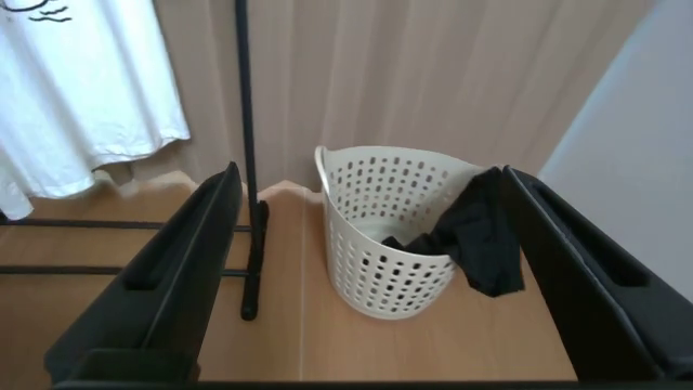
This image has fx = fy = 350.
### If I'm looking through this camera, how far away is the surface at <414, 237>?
about 1110 millimetres

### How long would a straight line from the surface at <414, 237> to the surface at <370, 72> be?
about 511 millimetres

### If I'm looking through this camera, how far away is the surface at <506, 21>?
about 886 millimetres

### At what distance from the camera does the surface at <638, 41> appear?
about 922 millimetres

